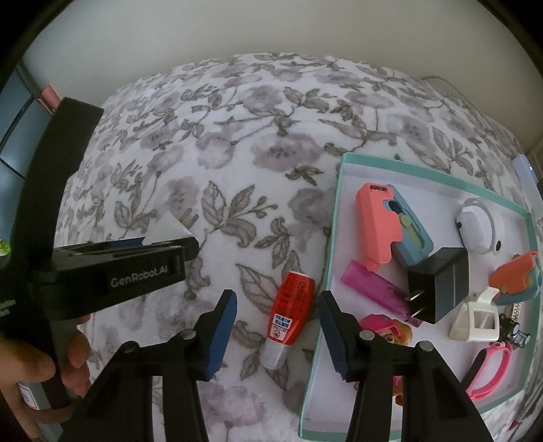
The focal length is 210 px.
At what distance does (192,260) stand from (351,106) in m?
0.267

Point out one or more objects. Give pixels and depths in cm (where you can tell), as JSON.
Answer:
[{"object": "pink tube", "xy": [373, 287], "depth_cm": 14.5}, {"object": "teal-rimmed white tray", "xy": [337, 219]}, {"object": "white power adapter", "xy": [167, 230], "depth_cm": 17.3}, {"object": "black plug adapter", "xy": [438, 282], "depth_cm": 10.4}, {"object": "white round case", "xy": [475, 226]}]

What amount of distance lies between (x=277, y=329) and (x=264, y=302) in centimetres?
3.1

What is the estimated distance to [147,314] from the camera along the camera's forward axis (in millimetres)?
175

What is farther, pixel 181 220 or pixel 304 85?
pixel 304 85

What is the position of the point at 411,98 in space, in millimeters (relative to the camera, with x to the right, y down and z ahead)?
(218, -226, 222)

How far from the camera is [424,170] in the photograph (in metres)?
0.152

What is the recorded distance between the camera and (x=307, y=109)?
22.9 centimetres

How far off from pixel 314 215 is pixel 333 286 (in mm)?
64

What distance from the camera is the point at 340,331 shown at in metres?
0.080

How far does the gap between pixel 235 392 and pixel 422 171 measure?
26.1 centimetres

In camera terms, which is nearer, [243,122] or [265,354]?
[265,354]

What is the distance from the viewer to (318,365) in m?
0.140

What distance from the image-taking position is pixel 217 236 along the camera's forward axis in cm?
19.1

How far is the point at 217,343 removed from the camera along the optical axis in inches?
3.17

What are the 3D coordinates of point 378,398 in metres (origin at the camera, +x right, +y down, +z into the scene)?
(0.032, 0.049, 0.044)

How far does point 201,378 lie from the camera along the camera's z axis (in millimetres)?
61
